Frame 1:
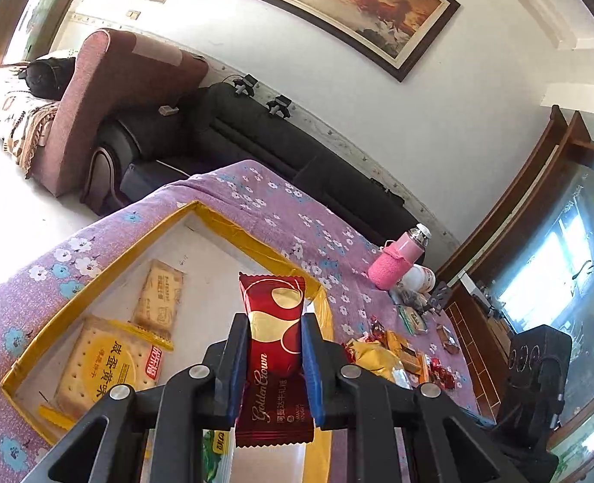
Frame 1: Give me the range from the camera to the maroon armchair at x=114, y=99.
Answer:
92.4 cm
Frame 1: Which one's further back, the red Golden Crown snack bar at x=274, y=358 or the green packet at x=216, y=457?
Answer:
the green packet
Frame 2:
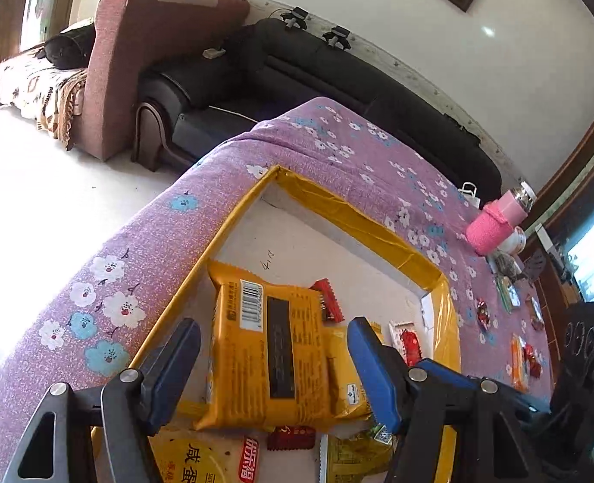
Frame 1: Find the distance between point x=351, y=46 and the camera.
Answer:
143.8 cm
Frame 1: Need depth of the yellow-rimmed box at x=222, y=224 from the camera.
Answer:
34.6 cm
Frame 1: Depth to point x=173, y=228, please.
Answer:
29.8 cm
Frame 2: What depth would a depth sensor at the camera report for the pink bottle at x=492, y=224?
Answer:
43.6 cm
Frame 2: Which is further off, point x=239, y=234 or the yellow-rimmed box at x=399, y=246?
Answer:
the yellow-rimmed box at x=399, y=246
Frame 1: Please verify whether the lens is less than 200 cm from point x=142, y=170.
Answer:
yes
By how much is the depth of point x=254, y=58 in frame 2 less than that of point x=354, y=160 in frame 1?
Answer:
58.5 cm
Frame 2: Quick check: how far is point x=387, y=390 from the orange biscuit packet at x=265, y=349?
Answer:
8.1 cm
